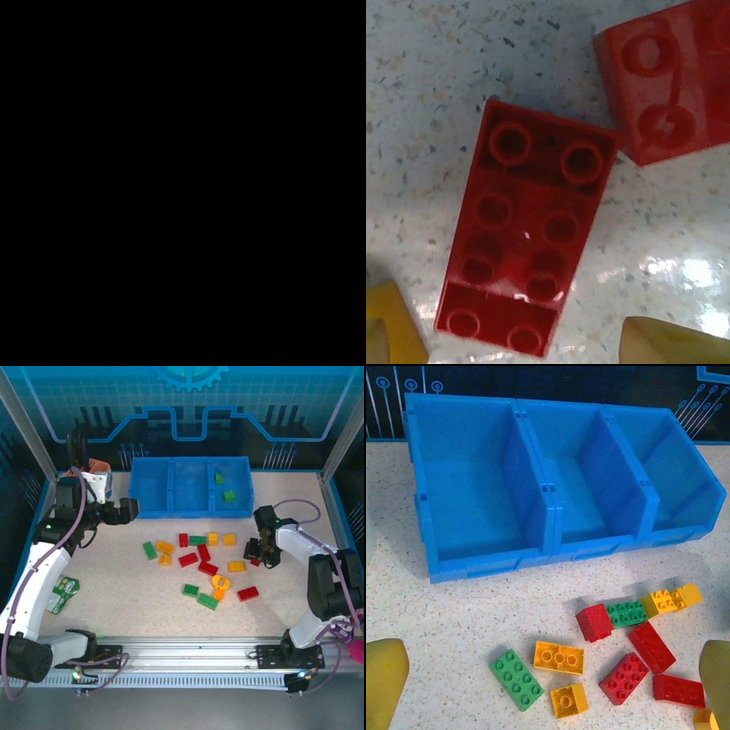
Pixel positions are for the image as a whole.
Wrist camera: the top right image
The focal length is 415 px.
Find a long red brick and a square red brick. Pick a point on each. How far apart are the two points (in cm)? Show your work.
Long red brick: pixel (528, 234), depth ≈ 10.0 cm
Square red brick: pixel (691, 71), depth ≈ 8.5 cm
Difference in the image plane ≈ 4.9 cm
Depth difference = 10.0 - 8.5 = 1.5 cm
Total distance = √(difference in the image plane² + depth difference²) = √(4.9² + 1.5²) = 5.1 cm
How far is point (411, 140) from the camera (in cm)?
11.6
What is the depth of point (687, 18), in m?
0.084
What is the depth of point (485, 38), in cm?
10.7
